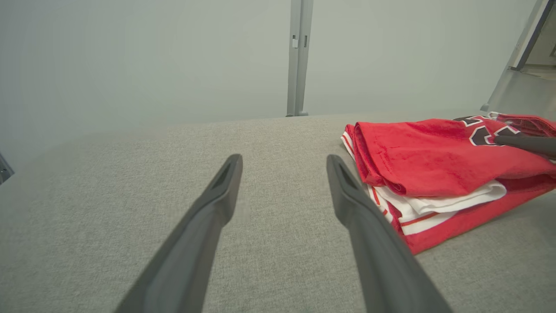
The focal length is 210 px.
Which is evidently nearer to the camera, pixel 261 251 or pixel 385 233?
pixel 385 233

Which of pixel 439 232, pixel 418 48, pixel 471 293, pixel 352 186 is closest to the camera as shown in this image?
pixel 352 186

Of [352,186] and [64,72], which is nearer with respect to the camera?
[352,186]

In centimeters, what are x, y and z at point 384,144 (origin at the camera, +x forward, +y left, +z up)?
(28.5, -14.3, 0.6)

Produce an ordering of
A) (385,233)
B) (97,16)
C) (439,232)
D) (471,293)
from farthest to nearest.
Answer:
(97,16)
(439,232)
(471,293)
(385,233)

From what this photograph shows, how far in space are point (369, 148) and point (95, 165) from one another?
396 mm

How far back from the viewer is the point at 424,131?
0.992 ft

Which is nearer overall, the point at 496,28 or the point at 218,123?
the point at 218,123

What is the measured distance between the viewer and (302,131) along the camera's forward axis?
1.308 ft

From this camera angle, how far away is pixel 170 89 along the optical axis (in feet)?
2.195

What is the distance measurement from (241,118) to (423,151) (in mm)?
613

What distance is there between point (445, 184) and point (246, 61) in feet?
2.053

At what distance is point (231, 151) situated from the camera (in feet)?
1.091

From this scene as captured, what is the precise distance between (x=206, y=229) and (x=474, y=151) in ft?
1.040

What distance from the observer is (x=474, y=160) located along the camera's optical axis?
0.758 ft

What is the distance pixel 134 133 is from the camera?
0.394m

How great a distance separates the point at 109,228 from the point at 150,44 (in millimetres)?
574

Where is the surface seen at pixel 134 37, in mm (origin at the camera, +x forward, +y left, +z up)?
(576, 405, 314)

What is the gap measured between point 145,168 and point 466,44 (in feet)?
3.860

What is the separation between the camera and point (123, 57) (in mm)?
594

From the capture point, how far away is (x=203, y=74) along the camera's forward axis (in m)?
0.669

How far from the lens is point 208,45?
0.631 meters

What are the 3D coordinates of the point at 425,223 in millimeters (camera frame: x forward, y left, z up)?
(214, -151, -77)
